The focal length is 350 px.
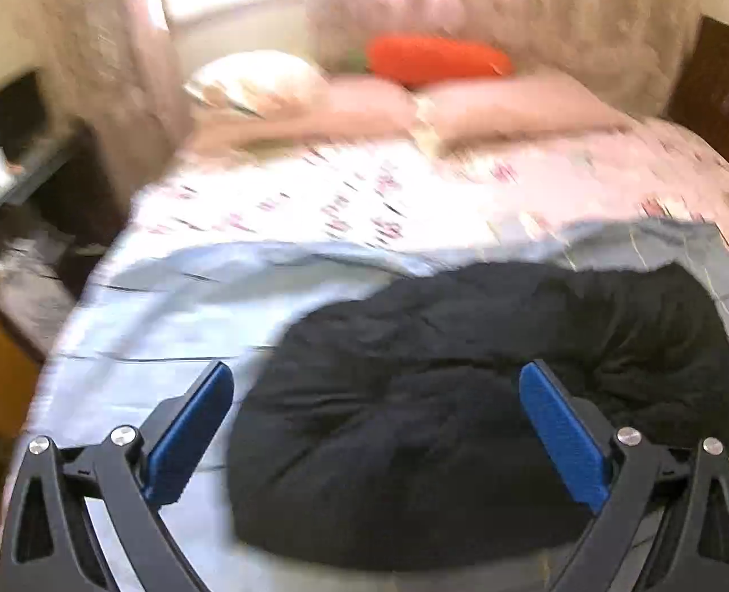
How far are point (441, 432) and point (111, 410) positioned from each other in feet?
1.470

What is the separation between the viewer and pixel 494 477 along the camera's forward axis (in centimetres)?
21.0

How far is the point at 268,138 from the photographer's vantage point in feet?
2.736

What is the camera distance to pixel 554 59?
0.889 metres

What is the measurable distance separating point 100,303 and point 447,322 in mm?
621

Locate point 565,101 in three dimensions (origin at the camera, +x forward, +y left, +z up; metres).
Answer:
(0.776, -0.590, 0.559)

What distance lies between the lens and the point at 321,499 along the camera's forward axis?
22.1 centimetres

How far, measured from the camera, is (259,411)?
0.920 ft

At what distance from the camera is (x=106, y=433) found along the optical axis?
35.8cm

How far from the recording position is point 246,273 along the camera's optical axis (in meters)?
0.515

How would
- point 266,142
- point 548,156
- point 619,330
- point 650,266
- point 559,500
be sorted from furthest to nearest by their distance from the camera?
point 266,142 → point 548,156 → point 650,266 → point 619,330 → point 559,500

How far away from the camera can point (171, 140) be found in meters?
1.127

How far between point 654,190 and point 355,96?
0.824 metres

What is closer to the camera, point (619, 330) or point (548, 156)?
point (619, 330)

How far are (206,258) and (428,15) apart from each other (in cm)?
100.5

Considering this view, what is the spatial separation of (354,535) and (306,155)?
2.623 feet

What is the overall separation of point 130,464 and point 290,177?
2.446 feet

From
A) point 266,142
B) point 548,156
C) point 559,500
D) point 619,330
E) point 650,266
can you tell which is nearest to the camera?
point 559,500

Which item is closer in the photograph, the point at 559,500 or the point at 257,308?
the point at 559,500

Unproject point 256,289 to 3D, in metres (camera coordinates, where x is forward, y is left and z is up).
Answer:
(0.505, 0.162, 0.008)

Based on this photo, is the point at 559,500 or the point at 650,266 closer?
the point at 559,500

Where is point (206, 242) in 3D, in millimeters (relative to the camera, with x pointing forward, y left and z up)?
(598, 297, 94)

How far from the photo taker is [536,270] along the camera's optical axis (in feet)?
1.013
